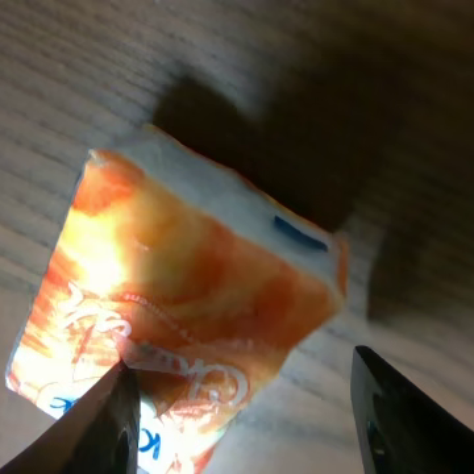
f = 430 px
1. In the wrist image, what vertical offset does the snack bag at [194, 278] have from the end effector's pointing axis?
It's 1.3 in up.
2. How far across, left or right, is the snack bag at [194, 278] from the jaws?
Estimate: 0.3 in to the left.
